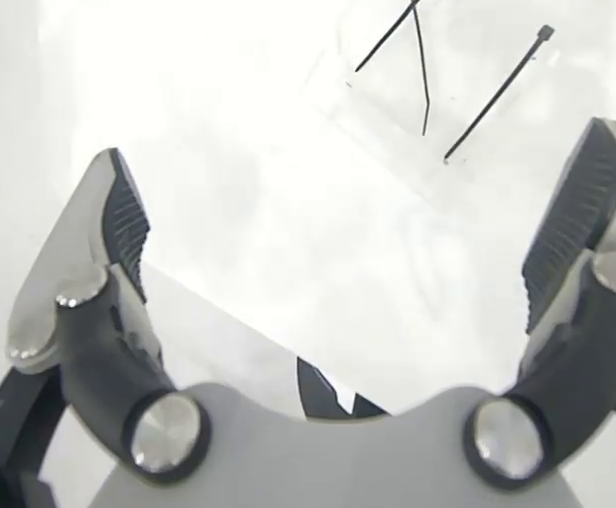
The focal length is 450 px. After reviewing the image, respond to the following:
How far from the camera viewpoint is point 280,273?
34.7 centimetres

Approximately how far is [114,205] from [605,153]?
104mm

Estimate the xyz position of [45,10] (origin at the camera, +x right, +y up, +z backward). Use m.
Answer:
(-0.233, 0.214, -0.368)

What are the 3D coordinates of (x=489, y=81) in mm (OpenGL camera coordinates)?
(92, 86, -205)

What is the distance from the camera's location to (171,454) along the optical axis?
0.066 metres

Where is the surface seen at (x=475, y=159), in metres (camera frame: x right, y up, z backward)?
(0.090, 0.051, -0.229)

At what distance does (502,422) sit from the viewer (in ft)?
0.212

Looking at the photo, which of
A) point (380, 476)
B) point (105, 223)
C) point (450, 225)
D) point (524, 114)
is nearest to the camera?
point (380, 476)

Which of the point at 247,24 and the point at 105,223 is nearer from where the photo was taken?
the point at 105,223

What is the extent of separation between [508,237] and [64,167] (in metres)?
0.410

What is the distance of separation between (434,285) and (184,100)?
21.9 cm

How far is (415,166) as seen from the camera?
250 millimetres

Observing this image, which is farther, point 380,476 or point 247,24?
point 247,24

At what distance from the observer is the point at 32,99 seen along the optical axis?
5.571 feet

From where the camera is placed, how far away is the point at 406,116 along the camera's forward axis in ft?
0.782

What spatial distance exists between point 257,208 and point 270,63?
107mm

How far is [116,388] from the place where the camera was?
77 millimetres

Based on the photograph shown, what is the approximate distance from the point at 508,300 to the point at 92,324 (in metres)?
0.229

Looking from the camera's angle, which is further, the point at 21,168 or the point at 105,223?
the point at 21,168

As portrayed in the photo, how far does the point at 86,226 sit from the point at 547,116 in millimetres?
199

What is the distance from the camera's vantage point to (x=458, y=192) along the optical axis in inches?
9.60

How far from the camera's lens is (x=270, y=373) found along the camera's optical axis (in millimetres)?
1643

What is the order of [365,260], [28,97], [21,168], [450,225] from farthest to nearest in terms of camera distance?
[21,168] → [28,97] → [365,260] → [450,225]
